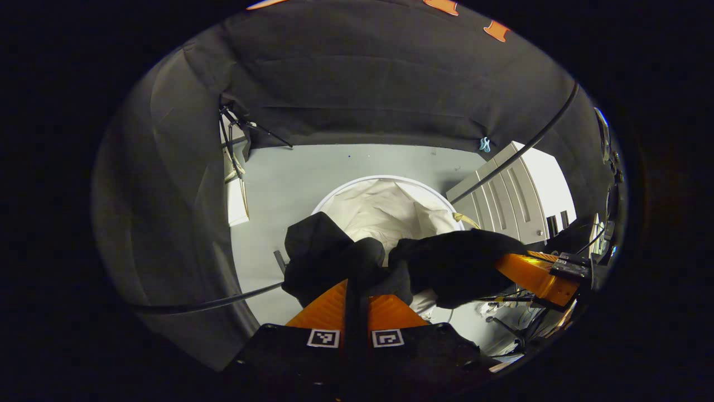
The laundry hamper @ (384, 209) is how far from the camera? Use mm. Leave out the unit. 556
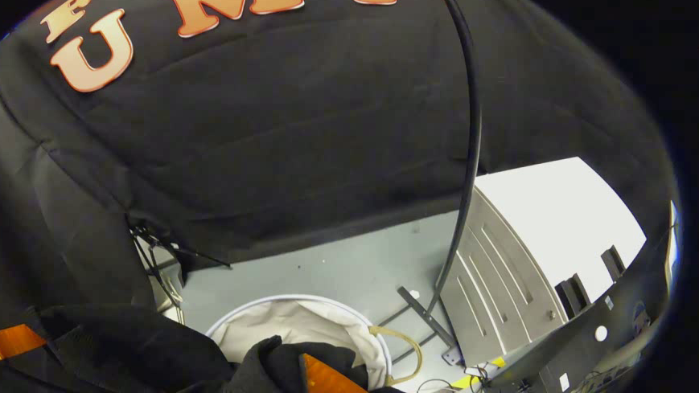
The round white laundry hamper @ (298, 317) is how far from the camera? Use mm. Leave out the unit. 504
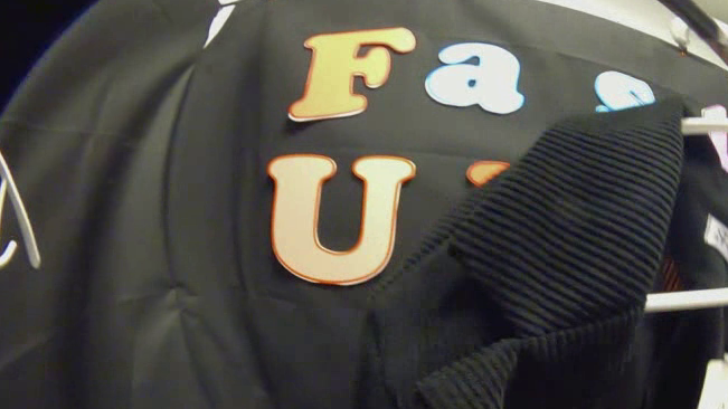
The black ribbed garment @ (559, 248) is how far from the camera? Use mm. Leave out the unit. 106
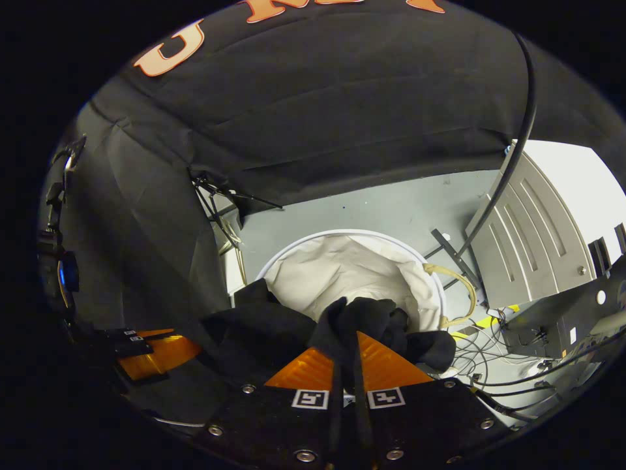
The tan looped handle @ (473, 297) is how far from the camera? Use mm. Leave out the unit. 260
